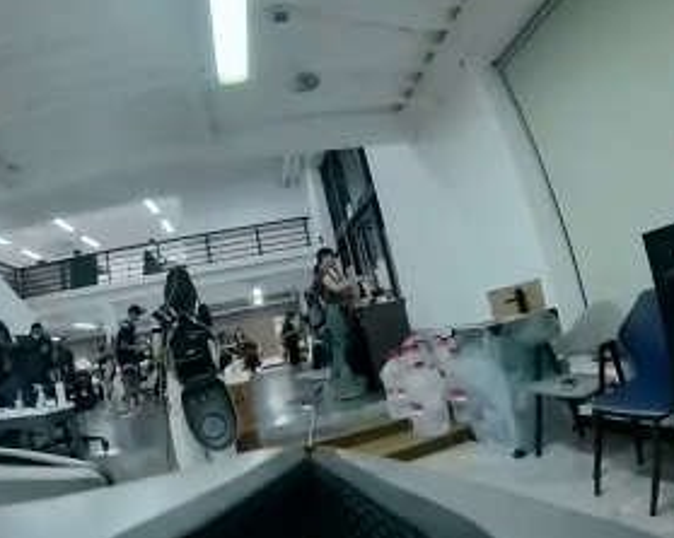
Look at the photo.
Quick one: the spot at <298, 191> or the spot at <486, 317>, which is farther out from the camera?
The spot at <298, 191>

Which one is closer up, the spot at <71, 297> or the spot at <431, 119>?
The spot at <431, 119>

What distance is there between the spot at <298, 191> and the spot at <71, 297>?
Approx. 3.73 m

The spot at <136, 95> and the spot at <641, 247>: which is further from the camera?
The spot at <136, 95>

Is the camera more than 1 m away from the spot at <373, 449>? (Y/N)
Y

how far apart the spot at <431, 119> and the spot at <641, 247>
Approx. 2.08 m

